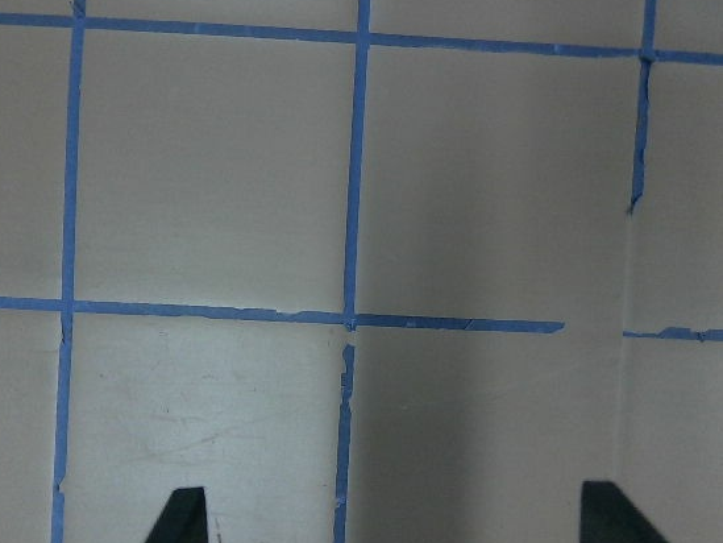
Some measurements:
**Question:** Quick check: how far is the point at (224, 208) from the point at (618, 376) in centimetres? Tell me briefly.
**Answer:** About 37 cm.

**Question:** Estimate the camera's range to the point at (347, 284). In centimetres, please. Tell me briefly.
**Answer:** The depth is 52 cm.

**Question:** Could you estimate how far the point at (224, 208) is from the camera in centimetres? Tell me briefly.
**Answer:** 52 cm, roughly.

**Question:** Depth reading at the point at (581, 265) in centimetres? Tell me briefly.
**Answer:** I'd estimate 53 cm.

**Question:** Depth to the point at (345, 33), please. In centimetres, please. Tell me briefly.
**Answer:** 52 cm from the camera.

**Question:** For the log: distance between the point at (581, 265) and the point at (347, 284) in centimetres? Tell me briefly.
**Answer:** Straight line: 20 cm.

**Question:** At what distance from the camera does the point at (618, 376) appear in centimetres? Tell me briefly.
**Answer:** Depth: 54 cm.

